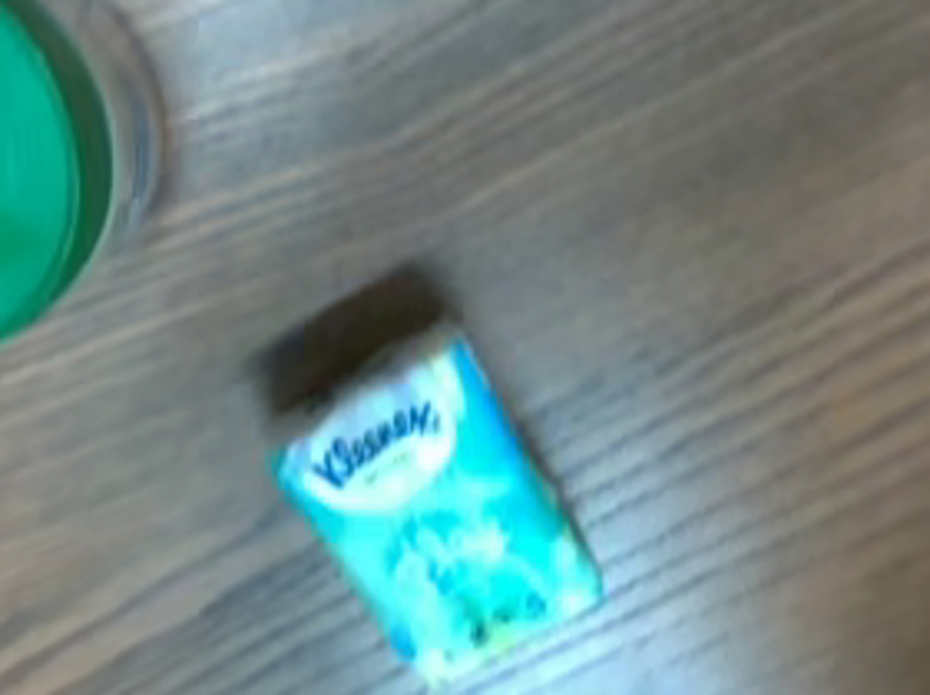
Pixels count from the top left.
Guess how far the mint green plastic pack is from the lens.
[A] 0.14 metres [B] 0.24 metres
B
I'd like to know the width of the mint green plastic pack.
[A] 0.05 metres [B] 0.02 metres
A
